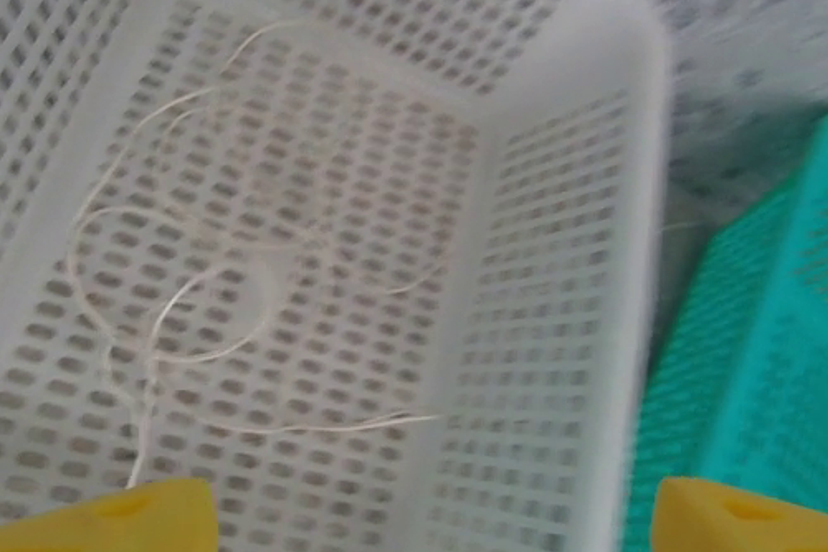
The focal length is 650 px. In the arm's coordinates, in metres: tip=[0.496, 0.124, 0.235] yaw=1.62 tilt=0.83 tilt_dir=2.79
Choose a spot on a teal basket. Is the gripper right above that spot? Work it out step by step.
Teal basket: at (797, 387)
Where the gripper would land: (241, 487)
Error right in the image: about 0.350 m
Error up in the image: about 0.062 m
Image right, in the arm's axes = (cos(yaw), sin(yaw)) = (cos(1.62), sin(1.62)) = (-0.049, 0.999)
Image up, in the arm's axes = (-sin(yaw), cos(yaw)) = (-0.999, -0.049)
Move = error right * image right + error up * image up = 0.350 * (-0.049, 0.999) + 0.062 * (-0.999, -0.049) = (-0.079, 0.347) m
Target = tip + move = (0.496, 0.124) + (-0.079, 0.347) = (0.417, 0.471) m
Distance to move = sqrt((-0.079)^2 + 0.347^2) = 0.356 m
Lined up (within 0.02 m)? 0.356 >= 0.02, so no
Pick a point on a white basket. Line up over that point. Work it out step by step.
White basket: at (61, 2)
Where the gripper would land: (241, 487)
Error right in the image: about -0.090 m
Error up in the image: about 0.172 m
Image right, in the arm's axes = (cos(yaw), sin(yaw)) = (cos(1.62), sin(1.62)) = (-0.049, 0.999)
Image up, in the arm's axes = (-sin(yaw), cos(yaw)) = (-0.999, -0.049)
Move = error right * image right + error up * image up = -0.090 * (-0.049, 0.999) + 0.172 * (-0.999, -0.049) = (-0.167, -0.098) m
Target = tip + move = (0.496, 0.124) + (-0.167, -0.098) = (0.329, 0.026) m
Distance to move = sqrt((-0.167)^2 + (-0.098)^2) = 0.194 m
Lined up before moving (within 0.02 m)? 0.194 >= 0.02, so no
